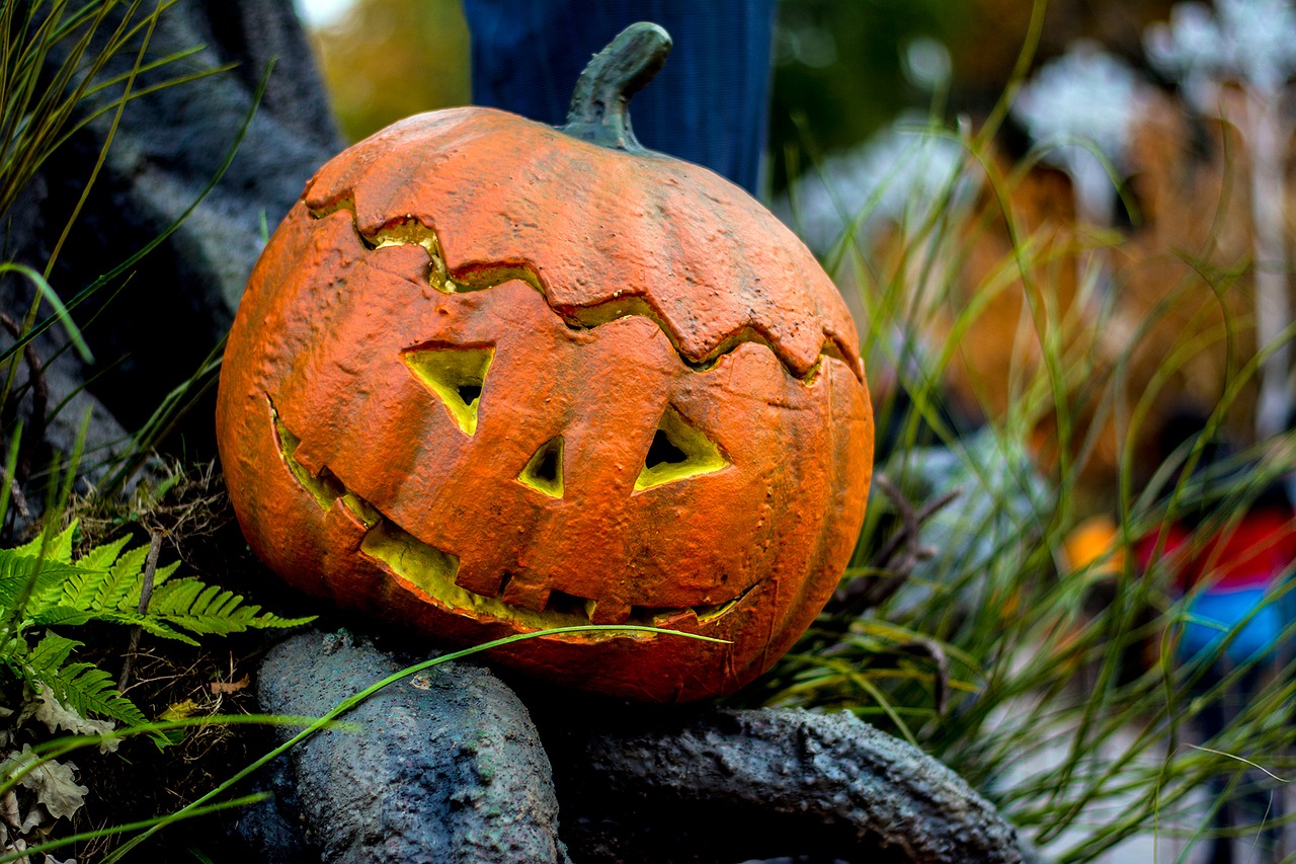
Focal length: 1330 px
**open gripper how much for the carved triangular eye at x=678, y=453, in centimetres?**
Approx. 3.6 centimetres

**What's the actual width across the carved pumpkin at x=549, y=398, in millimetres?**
Approx. 276 millimetres

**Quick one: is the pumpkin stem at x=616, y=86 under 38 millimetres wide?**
Yes

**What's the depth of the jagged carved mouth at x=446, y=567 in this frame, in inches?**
Approx. 21.9 inches

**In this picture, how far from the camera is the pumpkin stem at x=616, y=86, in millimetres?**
Approx. 642 millimetres

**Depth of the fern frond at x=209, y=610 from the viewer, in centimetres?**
Approx. 53.8 centimetres

